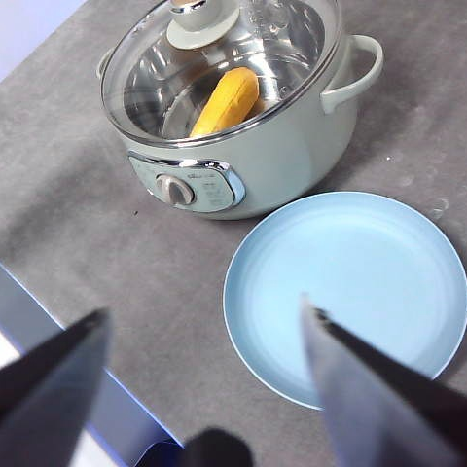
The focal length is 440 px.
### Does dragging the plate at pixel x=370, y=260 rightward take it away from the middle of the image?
yes

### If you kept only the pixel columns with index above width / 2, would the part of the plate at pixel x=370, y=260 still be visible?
yes

